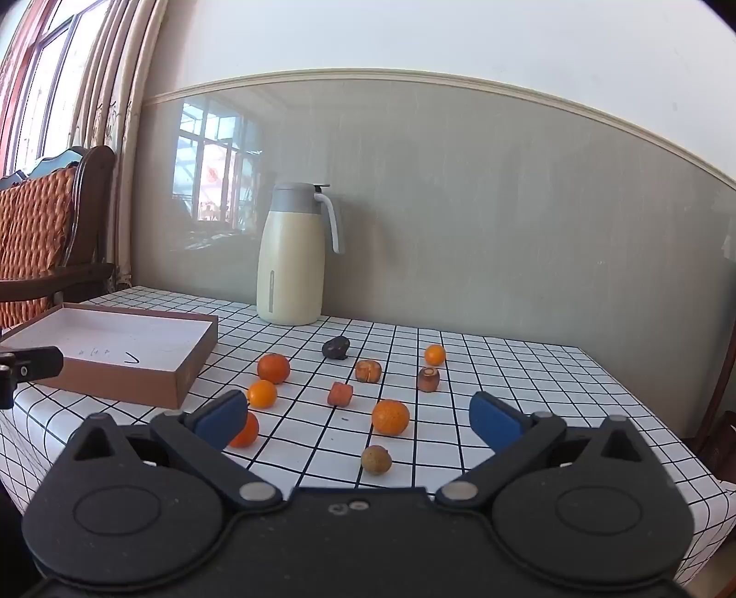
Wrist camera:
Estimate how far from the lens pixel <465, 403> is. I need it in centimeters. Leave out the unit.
41.8

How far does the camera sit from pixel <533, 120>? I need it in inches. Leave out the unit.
23.7

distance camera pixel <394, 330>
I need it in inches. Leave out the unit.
27.0

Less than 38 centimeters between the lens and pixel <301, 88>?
Nope

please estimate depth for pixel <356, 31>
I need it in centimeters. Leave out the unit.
62.6

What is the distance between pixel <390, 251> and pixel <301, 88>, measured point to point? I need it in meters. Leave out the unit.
0.443

